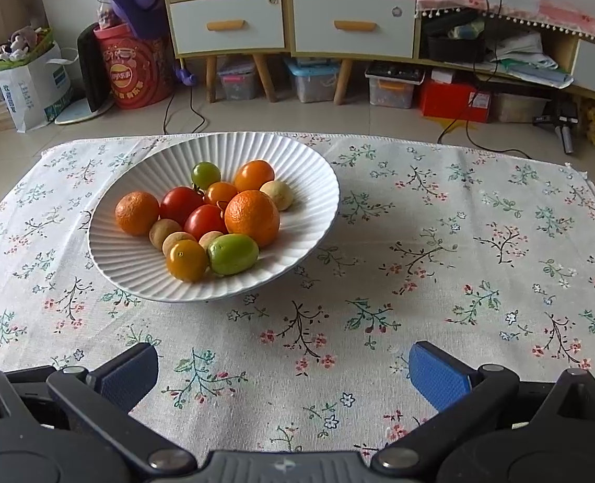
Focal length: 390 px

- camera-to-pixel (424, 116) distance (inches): 45.8
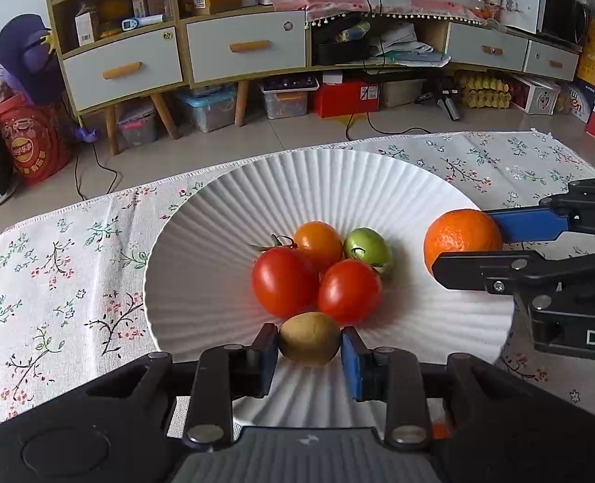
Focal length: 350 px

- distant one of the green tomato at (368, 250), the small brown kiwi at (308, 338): green tomato
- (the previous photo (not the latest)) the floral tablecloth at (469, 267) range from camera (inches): 11.7
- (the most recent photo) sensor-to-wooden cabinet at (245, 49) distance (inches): 35.9
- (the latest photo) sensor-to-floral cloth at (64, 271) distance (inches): 9.4
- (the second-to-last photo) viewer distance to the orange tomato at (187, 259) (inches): 9.7
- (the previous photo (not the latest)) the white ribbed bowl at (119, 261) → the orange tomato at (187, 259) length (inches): 2.6
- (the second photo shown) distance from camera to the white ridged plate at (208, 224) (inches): 8.7
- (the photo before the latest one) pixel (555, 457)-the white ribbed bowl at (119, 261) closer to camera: pixel (555, 457)
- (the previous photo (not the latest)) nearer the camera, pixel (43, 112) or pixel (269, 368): pixel (269, 368)
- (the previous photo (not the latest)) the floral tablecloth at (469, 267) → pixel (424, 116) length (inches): 39.3
